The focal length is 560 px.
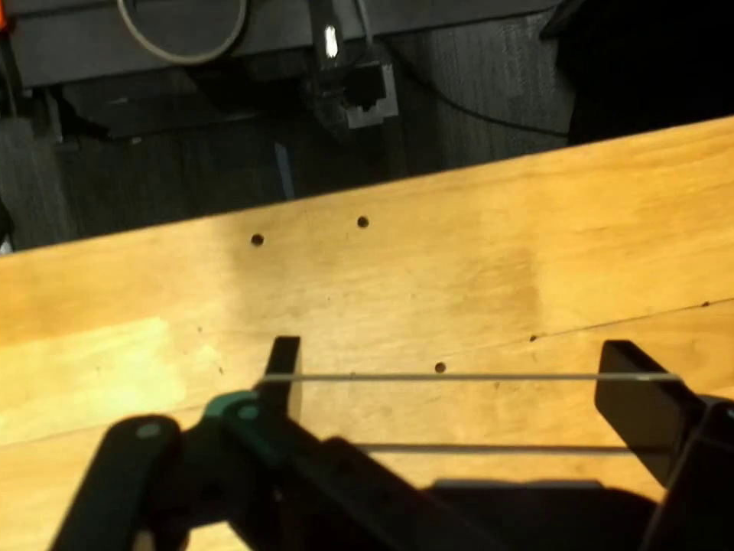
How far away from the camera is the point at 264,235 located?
0.41 meters

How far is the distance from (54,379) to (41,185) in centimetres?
86.9

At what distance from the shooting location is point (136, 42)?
37.4 cm

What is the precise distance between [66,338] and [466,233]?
0.31 m

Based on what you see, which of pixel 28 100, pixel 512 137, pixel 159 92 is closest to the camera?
pixel 28 100

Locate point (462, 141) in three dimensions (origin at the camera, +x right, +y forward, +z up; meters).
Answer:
(0.203, 1.214, 0.286)

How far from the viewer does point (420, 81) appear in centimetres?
117.9

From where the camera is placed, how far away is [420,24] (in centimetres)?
39.6

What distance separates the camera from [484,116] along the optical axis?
121.0cm

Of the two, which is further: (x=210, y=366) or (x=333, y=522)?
(x=210, y=366)

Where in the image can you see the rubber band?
[412, 377]

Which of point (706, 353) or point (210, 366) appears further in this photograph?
point (706, 353)

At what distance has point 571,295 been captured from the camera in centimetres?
44.6

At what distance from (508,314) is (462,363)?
0.05m

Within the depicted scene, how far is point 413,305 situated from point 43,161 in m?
1.00

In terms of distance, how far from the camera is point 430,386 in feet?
1.48

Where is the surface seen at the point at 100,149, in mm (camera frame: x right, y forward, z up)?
(-542, 1123, 256)

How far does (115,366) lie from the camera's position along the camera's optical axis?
418 mm
